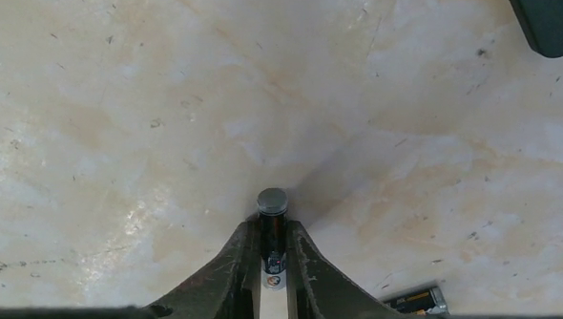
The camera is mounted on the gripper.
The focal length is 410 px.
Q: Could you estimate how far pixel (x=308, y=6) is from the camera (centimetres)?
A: 10.6
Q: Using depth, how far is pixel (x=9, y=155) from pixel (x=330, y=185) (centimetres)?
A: 10.3
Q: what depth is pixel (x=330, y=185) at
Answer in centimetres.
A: 13.9
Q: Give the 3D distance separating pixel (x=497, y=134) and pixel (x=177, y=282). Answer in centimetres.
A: 12.9
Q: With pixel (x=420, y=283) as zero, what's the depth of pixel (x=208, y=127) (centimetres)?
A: -4.6
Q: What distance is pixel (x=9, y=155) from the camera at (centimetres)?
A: 12.8
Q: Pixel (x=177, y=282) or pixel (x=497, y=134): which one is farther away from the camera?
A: pixel (x=177, y=282)
